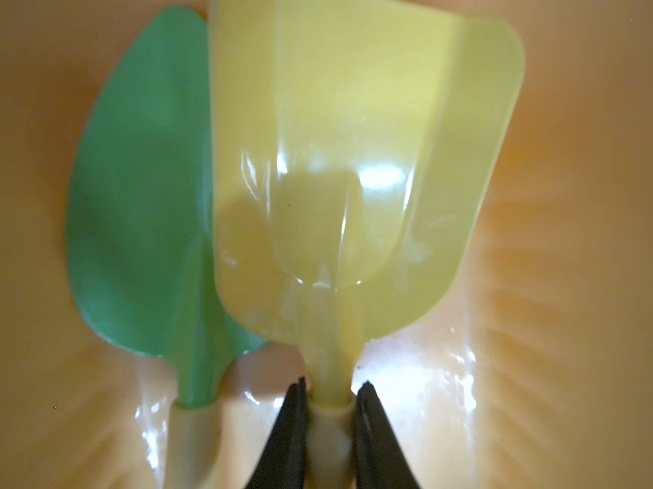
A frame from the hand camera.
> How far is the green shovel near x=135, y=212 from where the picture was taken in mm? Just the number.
85
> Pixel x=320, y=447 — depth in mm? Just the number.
68
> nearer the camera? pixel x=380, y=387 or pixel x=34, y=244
pixel x=34, y=244
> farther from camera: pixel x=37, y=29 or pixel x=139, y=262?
pixel x=139, y=262
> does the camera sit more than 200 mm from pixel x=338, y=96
No
